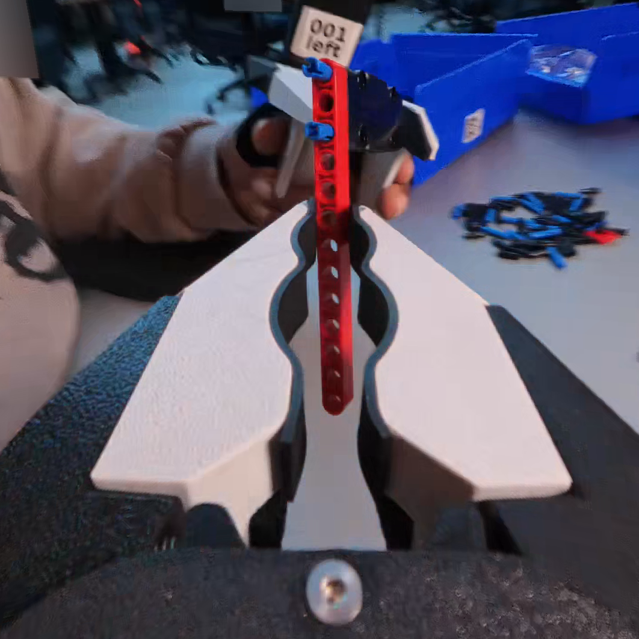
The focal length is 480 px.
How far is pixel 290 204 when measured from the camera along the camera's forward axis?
0.975 feet

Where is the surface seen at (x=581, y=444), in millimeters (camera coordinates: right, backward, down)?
(37, -70, 17)

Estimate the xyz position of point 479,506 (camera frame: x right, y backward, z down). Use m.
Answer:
(0.021, -0.065, 0.023)

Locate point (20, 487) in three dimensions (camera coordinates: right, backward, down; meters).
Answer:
(-0.038, -0.068, 0.021)

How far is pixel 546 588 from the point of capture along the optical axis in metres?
0.05

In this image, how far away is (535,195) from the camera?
1.377 feet

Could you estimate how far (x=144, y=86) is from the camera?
168.64 inches

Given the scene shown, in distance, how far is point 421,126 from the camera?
185 millimetres

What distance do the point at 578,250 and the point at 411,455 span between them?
34.3 cm

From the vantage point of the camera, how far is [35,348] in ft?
0.97

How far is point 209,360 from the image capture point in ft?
0.28

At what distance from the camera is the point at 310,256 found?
11.8cm

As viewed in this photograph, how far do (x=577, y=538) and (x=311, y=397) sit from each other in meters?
0.21

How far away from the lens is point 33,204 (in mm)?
372
